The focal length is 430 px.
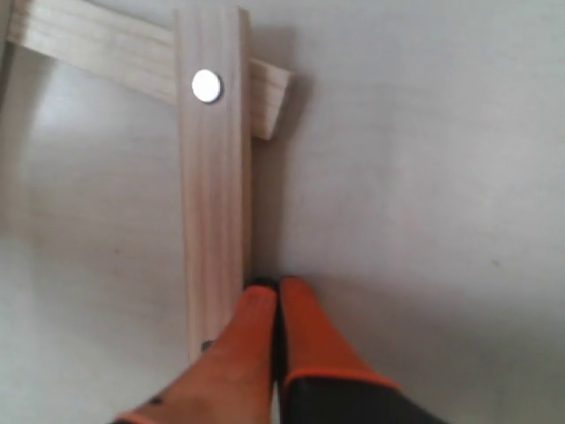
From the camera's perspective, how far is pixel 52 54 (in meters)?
0.122

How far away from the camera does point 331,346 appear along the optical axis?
0.269 feet

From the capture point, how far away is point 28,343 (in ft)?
0.508

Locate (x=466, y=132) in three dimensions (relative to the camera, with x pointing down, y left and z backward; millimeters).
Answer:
(-14, -44, -104)

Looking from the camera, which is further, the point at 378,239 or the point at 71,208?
the point at 71,208

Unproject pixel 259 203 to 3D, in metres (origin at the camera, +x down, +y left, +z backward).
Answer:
(0.003, 0.006, -0.121)

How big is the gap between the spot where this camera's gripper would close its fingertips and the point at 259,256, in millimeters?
15

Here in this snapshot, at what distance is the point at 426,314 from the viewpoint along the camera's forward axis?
0.115 meters

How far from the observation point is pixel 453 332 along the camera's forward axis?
4.47 inches

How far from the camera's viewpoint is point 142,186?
0.428 feet

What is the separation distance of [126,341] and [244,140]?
0.084m

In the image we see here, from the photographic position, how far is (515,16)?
9.7 centimetres

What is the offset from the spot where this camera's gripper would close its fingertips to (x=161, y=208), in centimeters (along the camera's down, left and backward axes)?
(-2.7, 3.5, -1.0)

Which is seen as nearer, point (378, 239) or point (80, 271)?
point (378, 239)

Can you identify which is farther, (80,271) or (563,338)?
(80,271)

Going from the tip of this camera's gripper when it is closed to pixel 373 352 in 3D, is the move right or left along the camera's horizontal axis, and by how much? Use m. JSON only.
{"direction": "right", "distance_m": 0.026}

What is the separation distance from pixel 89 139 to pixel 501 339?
12.7 centimetres

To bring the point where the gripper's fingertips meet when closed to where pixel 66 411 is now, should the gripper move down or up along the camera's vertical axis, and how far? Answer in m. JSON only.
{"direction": "down", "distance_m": 0.046}

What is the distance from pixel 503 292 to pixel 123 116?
0.113 meters

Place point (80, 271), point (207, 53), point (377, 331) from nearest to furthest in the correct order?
point (207, 53) → point (377, 331) → point (80, 271)

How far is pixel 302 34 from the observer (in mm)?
110

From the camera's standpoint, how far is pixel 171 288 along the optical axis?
135 millimetres

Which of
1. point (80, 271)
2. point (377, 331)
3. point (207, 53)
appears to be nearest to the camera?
point (207, 53)

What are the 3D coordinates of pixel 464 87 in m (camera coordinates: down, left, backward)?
(-0.025, -0.043, -0.102)

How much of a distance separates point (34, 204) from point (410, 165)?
11.8 centimetres

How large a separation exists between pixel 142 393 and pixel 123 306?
0.101ft
